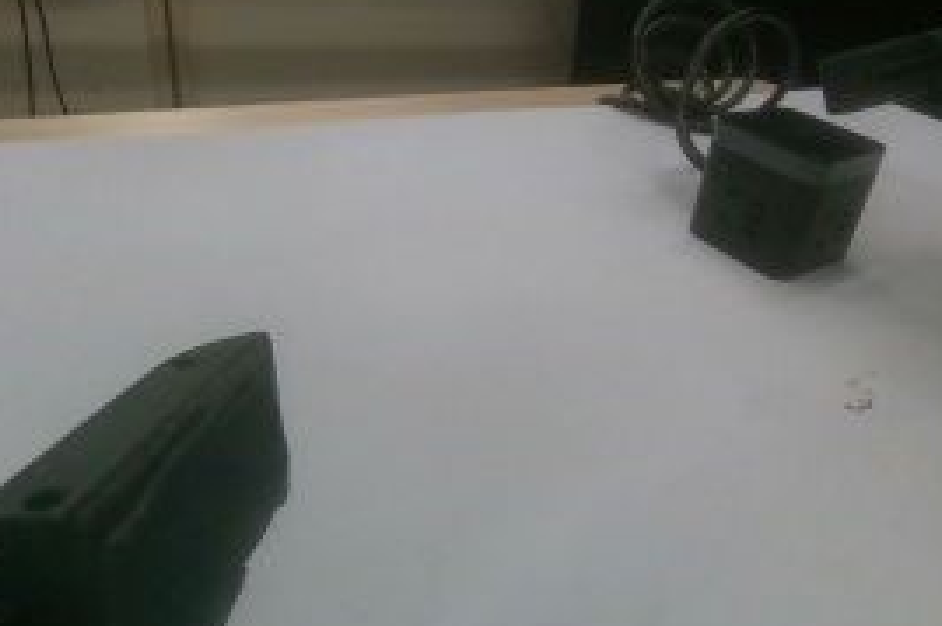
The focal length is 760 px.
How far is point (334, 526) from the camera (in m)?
0.185
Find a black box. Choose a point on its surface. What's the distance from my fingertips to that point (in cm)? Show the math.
Where the fingertips would meet: at (614, 365), depth ≈ 11.4 cm
Black box: at (782, 190), depth ≈ 31.8 cm
Ahead = object depth - fingertip depth = 31.8 - 11.4 = 20.4 cm
Right of the fingertips ≈ 8.8 cm
Down from the fingertips ≈ -6.0 cm
Total distance = √(ahead² + right² + down²) = √(20.4² + 8.8² + (-6.0)²) = 23.0 cm
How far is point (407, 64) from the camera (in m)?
1.556
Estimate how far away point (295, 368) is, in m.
0.233
